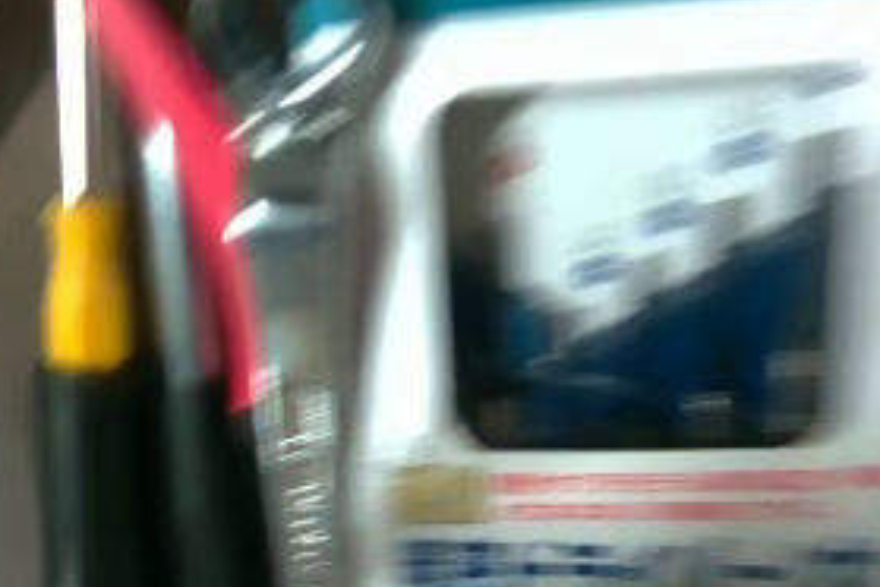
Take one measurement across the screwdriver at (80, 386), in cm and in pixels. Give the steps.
True size ~ 1.7 cm
Endpoints: (38, 387), (155, 385)
Size in the image = sqrt((155 - 38)**2 + (387 - 385)**2) = 117 px
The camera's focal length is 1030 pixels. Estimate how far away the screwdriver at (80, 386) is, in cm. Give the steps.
Depth = focal length * true size / size in the image = 1030 * 1.7 / 117 = 15.0 cm
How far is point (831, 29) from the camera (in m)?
0.11
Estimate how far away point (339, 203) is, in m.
0.12
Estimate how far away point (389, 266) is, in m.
0.13
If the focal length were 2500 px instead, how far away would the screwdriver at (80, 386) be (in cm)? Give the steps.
Depth = focal length * true size / size in the image = 2500 * 1.7 / 117 = 36.3 cm
